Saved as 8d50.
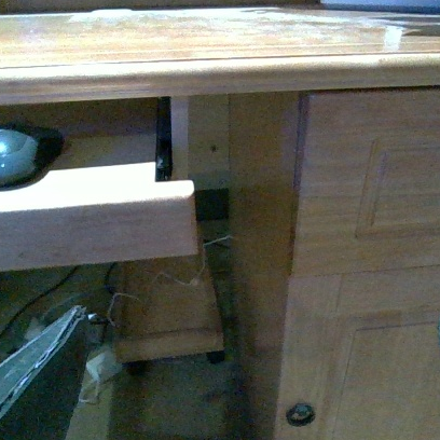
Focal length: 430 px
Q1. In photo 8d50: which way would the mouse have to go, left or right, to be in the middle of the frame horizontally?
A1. right

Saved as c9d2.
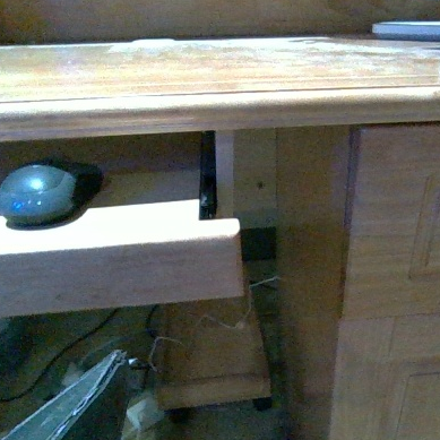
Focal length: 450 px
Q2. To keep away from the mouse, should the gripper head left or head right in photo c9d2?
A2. right

